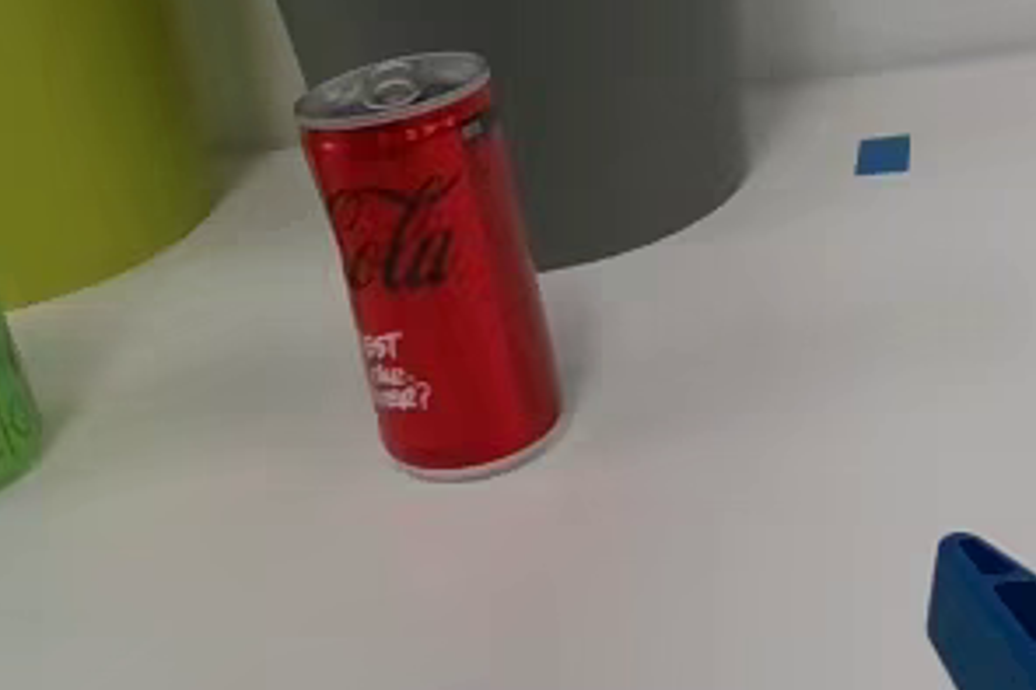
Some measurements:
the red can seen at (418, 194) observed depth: 13 inches
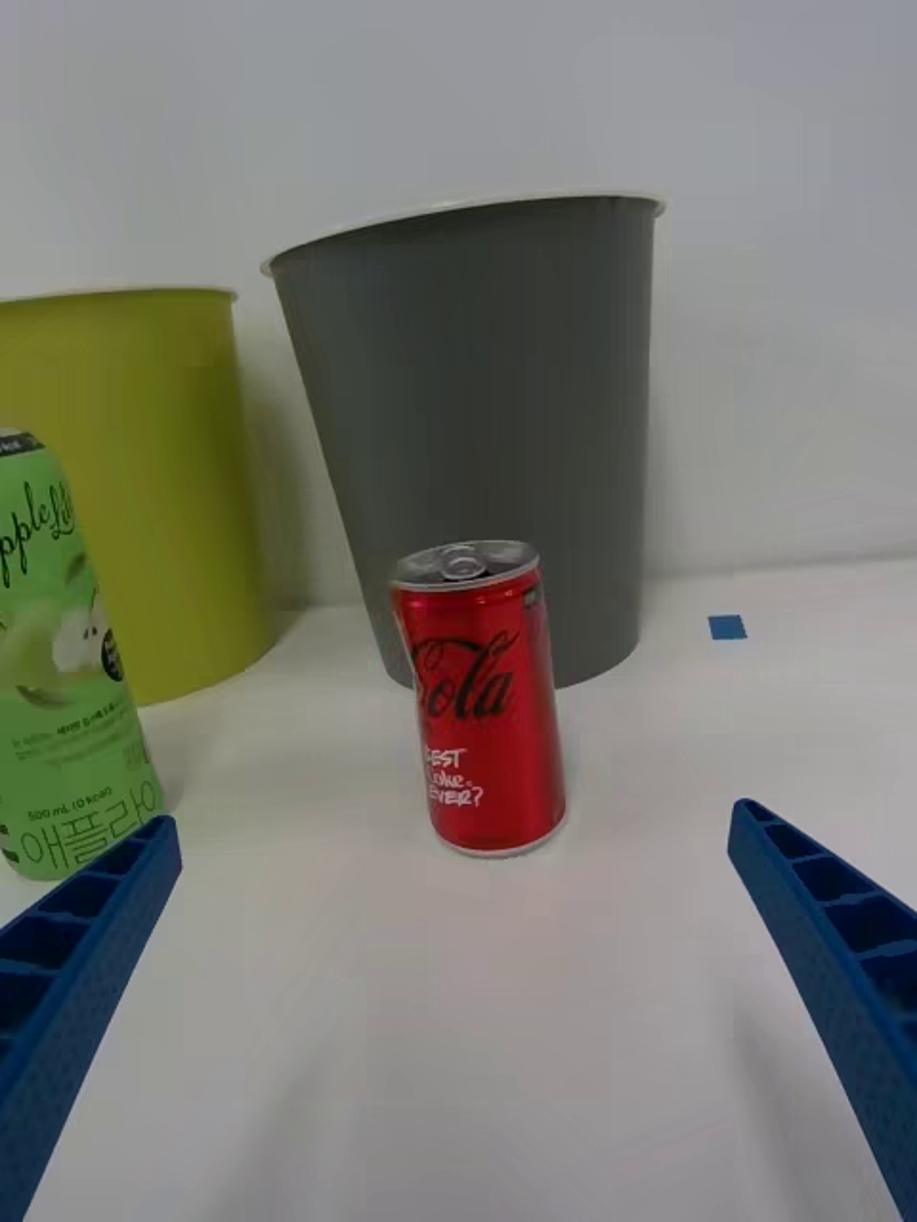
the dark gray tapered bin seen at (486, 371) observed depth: 13 inches
